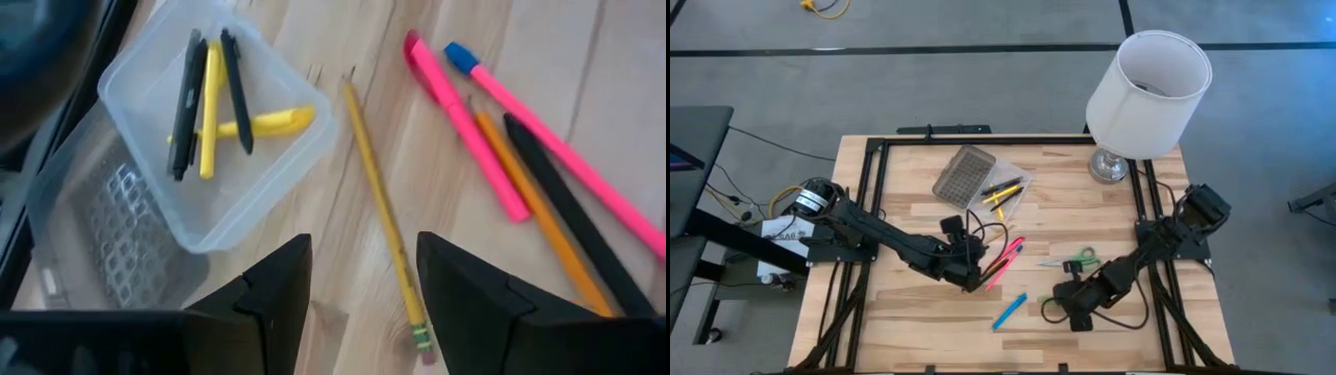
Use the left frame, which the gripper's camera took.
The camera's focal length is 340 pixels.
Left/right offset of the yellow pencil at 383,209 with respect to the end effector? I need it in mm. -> right 19mm
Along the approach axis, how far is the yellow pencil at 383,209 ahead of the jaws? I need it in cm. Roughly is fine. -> about 9cm
